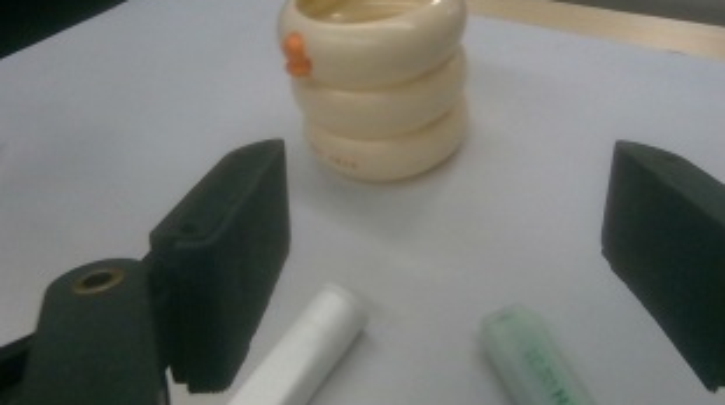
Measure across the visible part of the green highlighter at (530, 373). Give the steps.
True size ≈ 2.7 cm
Edges: (504, 390), (563, 353)
Apparent size = √((563 − 504)² + (390 − 353)²) = 70 px
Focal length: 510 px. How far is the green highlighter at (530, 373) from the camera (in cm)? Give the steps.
Distance from the camera = focal length × true size ÷ apparent size = 510 × 2.7 ÷ 70 = 19.7 cm
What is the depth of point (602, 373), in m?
0.20
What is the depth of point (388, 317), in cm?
22.8
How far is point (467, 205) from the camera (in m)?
0.28
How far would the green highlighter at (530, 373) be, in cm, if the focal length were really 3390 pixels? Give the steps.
Distance from the camera = focal length × true size ÷ apparent size = 3390 × 2.7 ÷ 70 = 130.8 cm
